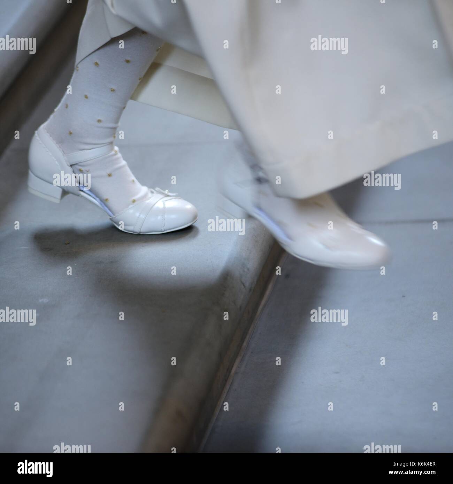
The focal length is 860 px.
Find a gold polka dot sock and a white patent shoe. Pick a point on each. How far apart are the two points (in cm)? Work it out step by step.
Gold polka dot sock: pixel (105, 114), depth ≈ 106.4 cm
White patent shoe: pixel (131, 217), depth ≈ 113.2 cm
Gap in the image plane ≈ 12.8 cm
Depth gap = 113.2 − 106.4 = 6.8 cm
Distance = √(gap in the image plane² + depth gap²) = √(12.8² + 6.8²) = 14.5 cm
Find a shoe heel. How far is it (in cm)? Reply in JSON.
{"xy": [44, 189], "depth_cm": 117.6}
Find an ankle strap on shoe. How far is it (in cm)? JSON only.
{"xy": [89, 154], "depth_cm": 110.9}
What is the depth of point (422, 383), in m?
0.94
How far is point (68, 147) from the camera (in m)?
1.12
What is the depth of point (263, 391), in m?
0.95
